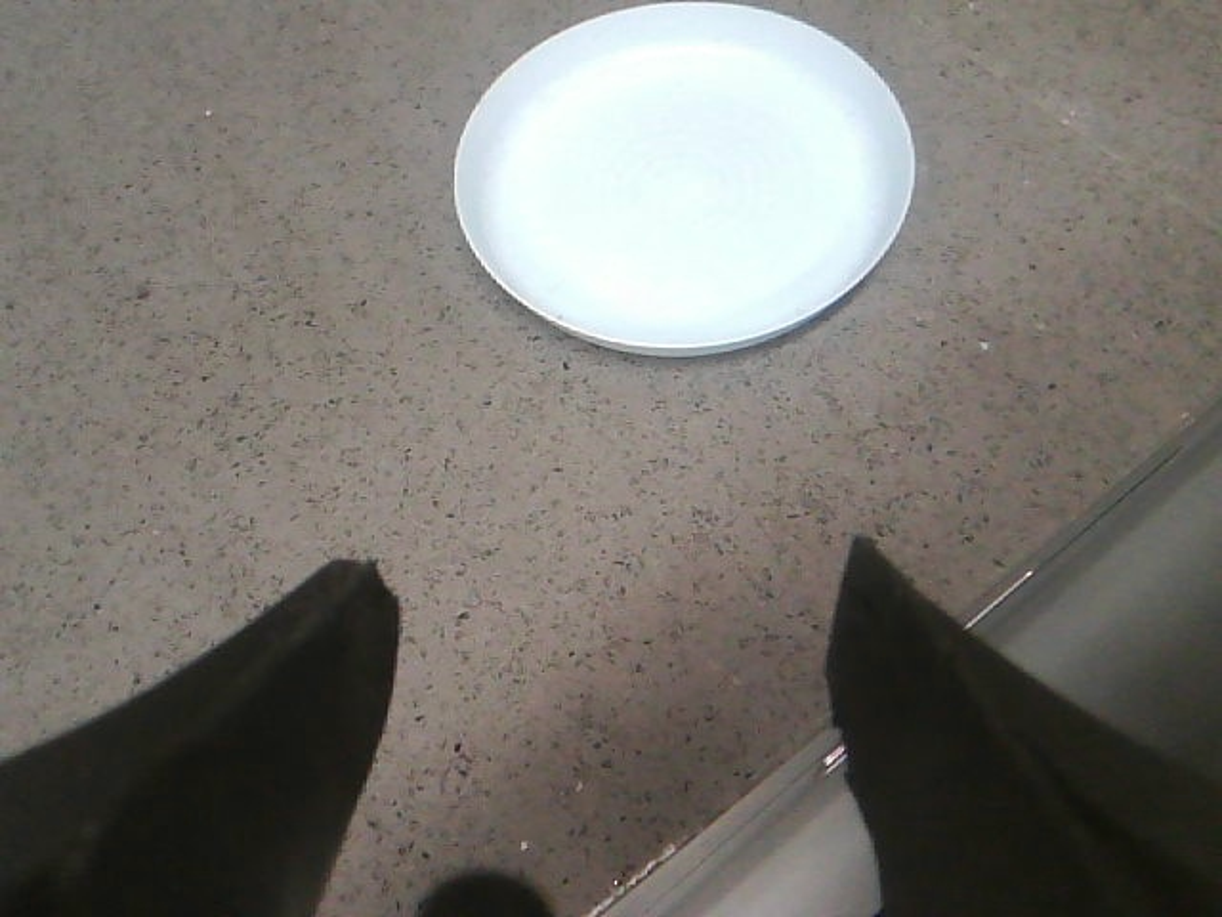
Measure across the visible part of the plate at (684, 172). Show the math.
Real span ≈ 18.2 cm
Edges: (455, 178), (913, 178)
Span in pixels = 913 - 455 = 458 px
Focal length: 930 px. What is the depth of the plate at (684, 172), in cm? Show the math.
Depth = focal length * real span / span in pixels = 930 * 18.2 / 458 = 37.0 cm
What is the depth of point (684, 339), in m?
0.350
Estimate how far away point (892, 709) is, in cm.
10.0
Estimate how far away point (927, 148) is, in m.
0.395
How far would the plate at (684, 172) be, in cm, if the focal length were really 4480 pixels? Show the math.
Depth = focal length * real span / span in pixels = 4480 * 18.2 / 458 = 178.0 cm
